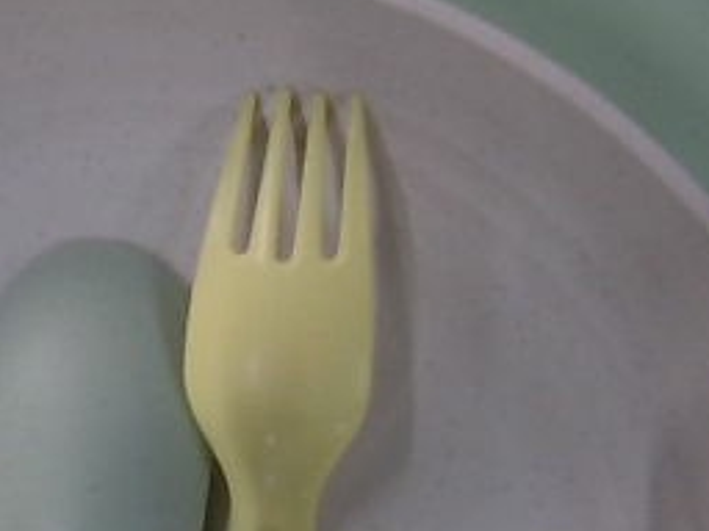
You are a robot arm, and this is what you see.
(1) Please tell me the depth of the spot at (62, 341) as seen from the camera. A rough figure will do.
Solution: About 177mm
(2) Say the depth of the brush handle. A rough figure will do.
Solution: Not in this picture
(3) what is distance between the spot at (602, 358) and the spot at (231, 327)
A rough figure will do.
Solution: About 52mm
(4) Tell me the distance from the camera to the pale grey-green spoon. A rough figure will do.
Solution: About 173mm
